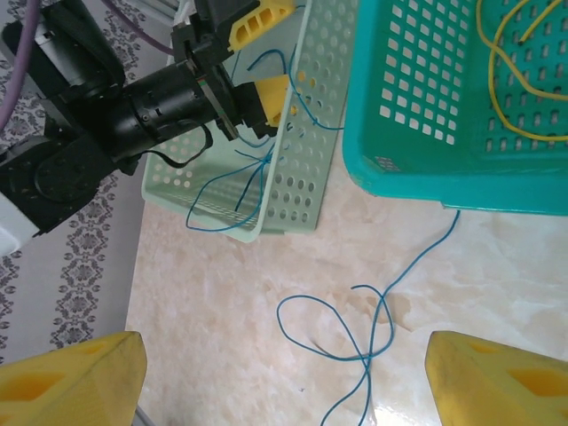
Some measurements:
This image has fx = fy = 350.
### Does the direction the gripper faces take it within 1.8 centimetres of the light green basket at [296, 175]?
Nope.

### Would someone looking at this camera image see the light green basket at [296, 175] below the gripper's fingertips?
Nope.

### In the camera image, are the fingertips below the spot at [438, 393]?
Nope.

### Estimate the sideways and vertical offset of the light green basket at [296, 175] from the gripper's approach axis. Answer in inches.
0.4 inches to the right / 1.1 inches down.

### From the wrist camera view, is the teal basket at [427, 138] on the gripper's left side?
Nope.

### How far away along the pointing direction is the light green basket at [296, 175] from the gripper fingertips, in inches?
8.8 inches.

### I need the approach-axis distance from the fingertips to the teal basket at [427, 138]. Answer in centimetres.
16.3 centimetres.

